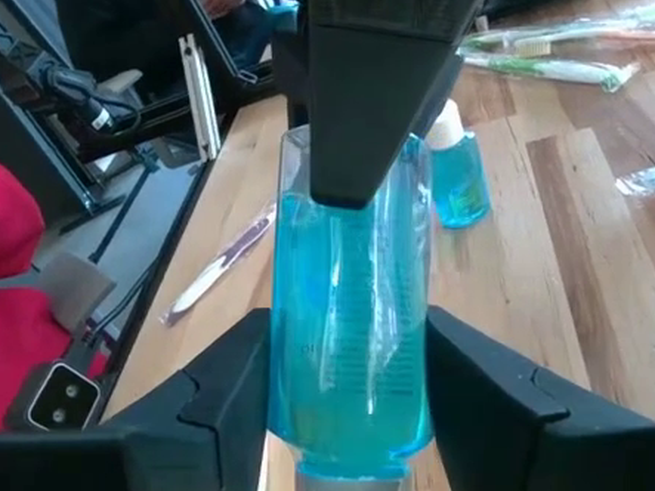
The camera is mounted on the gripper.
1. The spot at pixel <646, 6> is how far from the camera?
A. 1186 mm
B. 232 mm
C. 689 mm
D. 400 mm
D.
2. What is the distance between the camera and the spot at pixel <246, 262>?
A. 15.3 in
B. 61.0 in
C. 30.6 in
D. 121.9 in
A.
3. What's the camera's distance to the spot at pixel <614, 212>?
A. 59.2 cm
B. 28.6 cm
B.
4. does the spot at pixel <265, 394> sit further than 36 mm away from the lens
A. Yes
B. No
A.
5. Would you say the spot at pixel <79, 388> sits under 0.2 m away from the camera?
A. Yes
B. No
B.
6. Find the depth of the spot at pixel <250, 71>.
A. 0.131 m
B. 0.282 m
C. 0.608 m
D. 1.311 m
C.
